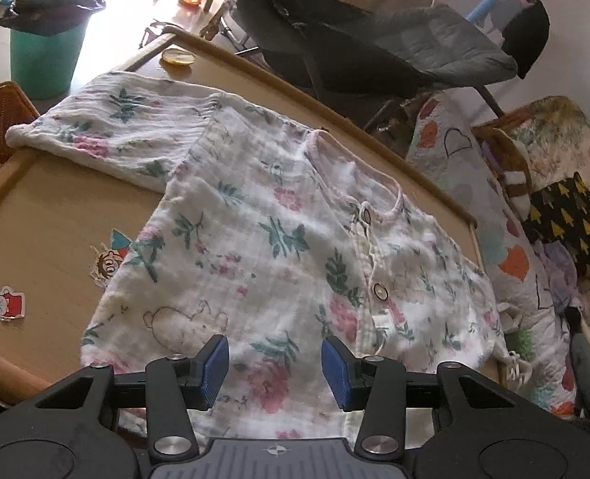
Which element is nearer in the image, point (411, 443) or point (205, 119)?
point (411, 443)

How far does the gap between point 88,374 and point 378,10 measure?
116.55 inches

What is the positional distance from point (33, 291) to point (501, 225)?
1014 mm

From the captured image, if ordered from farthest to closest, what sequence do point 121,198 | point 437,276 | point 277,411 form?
point 437,276, point 121,198, point 277,411

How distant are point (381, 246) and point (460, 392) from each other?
22.4 cm

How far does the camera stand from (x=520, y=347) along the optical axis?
72.2 centimetres

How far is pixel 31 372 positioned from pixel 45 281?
4.6 centimetres

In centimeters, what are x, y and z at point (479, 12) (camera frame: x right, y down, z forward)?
(73.4, -90.4, 102.8)

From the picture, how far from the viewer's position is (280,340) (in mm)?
194

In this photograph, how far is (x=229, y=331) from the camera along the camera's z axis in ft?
0.59

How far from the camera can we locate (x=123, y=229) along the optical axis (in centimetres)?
18.2

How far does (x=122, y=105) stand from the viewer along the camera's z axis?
0.744ft

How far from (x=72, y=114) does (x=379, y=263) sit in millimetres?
256

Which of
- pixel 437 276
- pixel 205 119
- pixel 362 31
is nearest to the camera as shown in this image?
pixel 205 119

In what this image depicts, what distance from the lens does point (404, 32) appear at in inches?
39.94

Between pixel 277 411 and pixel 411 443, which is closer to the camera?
pixel 277 411

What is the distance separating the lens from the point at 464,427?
0.200ft

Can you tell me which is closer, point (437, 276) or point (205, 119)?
point (205, 119)

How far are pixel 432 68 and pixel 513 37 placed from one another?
730 mm

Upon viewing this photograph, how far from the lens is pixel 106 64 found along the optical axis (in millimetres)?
913

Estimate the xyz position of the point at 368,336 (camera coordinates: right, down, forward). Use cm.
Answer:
(5.1, 6.6, 23.2)

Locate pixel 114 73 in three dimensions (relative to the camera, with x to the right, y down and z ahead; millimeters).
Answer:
(-144, -138, 236)

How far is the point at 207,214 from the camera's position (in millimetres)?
215
